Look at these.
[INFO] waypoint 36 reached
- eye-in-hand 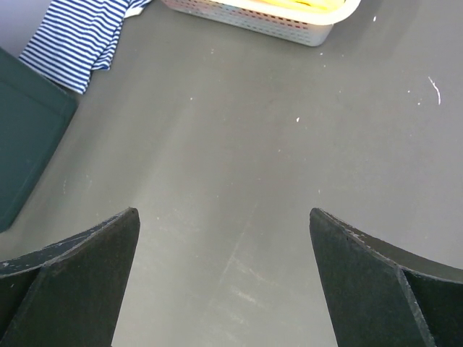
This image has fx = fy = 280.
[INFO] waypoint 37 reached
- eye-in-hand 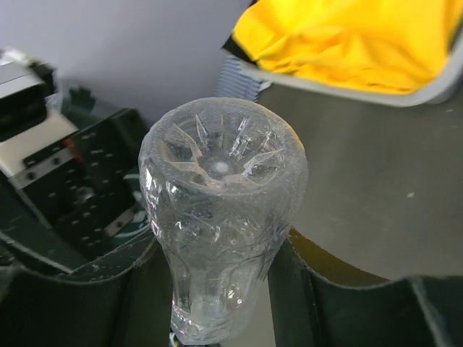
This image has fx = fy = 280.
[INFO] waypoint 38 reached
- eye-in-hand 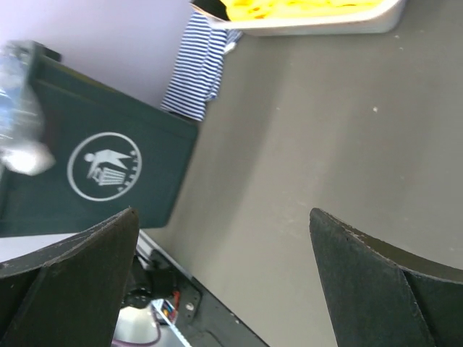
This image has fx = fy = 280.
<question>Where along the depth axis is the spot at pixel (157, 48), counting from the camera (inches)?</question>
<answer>29.7 inches</answer>
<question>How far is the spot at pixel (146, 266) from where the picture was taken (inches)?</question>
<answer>27.5 inches</answer>
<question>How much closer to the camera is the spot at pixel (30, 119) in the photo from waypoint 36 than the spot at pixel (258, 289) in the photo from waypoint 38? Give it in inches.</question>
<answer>2.9 inches</answer>
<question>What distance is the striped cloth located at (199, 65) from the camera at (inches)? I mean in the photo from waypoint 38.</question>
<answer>26.7 inches</answer>
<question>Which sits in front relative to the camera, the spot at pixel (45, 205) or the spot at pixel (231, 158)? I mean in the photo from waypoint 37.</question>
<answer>the spot at pixel (231, 158)</answer>
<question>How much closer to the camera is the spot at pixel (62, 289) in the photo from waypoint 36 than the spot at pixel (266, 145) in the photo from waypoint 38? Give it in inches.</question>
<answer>17.4 inches</answer>
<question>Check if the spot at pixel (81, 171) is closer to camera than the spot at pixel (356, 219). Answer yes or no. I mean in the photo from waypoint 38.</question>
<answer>no</answer>
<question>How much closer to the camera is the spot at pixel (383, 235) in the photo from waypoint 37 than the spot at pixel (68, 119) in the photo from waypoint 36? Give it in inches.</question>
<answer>4.9 inches</answer>
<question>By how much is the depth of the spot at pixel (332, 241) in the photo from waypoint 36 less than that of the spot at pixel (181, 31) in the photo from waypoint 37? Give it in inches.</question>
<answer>22.6 inches</answer>
